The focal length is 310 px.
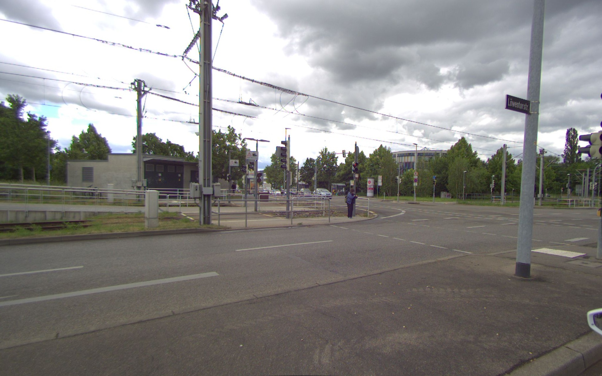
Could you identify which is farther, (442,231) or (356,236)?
(442,231)

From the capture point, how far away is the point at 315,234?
9.74 m

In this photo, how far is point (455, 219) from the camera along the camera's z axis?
15.3 m

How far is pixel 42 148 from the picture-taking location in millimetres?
25786

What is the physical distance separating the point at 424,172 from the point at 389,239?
5055cm

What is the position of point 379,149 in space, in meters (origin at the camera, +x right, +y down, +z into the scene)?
(18.58, -9.49, 75.57)

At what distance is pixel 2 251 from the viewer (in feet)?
21.6

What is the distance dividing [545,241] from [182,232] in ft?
36.2

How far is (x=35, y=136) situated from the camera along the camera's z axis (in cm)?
2526

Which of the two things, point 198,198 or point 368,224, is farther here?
point 368,224

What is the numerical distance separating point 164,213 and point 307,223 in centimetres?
728

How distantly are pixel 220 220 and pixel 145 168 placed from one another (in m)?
18.4

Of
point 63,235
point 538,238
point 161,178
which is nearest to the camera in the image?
point 63,235

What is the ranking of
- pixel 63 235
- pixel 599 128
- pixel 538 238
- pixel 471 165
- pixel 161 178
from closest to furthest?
pixel 599 128 < pixel 63 235 < pixel 538 238 < pixel 161 178 < pixel 471 165

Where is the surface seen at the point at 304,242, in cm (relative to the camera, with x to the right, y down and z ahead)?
(2, 135, 838)

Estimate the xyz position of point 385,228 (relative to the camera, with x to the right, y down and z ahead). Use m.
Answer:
(3.02, 1.35, 11.37)

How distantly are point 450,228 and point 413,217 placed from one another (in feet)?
14.7

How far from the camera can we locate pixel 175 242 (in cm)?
784

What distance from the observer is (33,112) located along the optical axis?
25657mm

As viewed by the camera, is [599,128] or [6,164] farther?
[6,164]

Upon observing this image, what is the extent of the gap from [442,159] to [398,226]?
58.5 metres

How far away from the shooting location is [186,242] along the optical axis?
7.92 metres

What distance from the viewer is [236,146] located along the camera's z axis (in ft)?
105
